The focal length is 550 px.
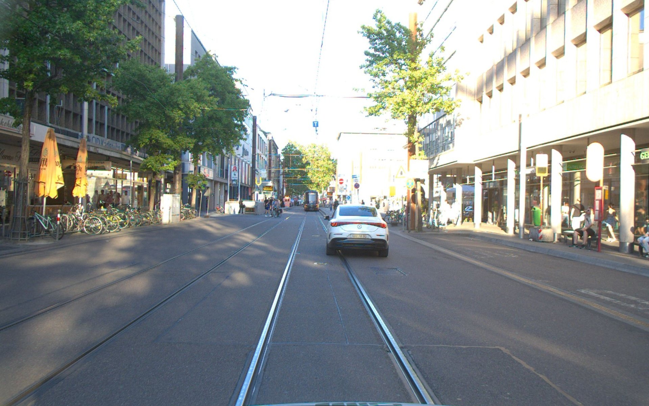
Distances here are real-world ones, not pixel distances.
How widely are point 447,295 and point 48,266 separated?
856 cm

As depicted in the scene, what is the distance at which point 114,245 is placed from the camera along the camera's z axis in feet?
56.8

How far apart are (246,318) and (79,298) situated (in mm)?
3150

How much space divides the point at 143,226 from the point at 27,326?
21555mm

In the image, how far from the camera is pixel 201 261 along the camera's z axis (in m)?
13.9

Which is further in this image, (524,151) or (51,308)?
(524,151)

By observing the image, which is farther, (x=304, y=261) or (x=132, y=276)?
(x=304, y=261)

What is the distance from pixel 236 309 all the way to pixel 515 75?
22823 mm

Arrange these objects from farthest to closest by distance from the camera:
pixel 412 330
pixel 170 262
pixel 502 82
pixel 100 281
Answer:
pixel 502 82
pixel 170 262
pixel 100 281
pixel 412 330

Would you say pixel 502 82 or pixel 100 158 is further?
pixel 100 158

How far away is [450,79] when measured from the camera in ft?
93.1

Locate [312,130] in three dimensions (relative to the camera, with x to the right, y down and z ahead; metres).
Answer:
(-0.99, -3.74, 30.77)

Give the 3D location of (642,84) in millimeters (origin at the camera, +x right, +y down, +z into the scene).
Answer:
(9357, -3289, 16325)

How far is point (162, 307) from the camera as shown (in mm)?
7838

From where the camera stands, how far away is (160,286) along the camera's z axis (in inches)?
389

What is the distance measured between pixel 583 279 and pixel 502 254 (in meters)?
5.72

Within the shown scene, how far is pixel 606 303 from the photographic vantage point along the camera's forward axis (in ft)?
30.3

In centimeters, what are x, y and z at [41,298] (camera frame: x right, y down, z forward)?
(-445, 145, 841)

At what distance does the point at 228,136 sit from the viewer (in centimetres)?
4037

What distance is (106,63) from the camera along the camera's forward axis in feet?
56.7

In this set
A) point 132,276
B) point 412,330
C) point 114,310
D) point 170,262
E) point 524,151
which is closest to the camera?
point 412,330

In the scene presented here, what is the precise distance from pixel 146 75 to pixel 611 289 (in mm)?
24354

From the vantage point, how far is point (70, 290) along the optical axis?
9183mm
